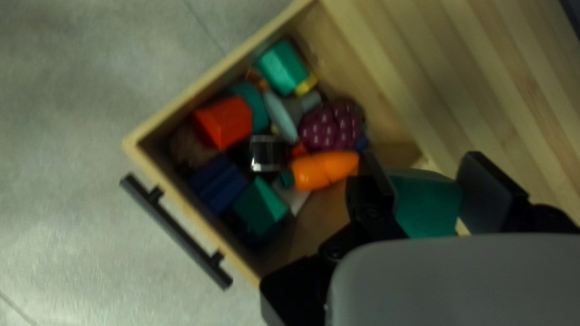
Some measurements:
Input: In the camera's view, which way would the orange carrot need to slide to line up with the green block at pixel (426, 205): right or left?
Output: right
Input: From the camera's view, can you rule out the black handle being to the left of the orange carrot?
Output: no
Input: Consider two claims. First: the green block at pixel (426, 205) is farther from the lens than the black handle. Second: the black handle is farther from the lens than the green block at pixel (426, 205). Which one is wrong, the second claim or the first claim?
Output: the first claim
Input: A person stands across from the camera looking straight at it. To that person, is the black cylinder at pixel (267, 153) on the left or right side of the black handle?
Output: left
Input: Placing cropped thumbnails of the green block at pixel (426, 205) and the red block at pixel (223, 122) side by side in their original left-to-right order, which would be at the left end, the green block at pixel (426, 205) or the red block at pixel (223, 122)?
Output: the red block
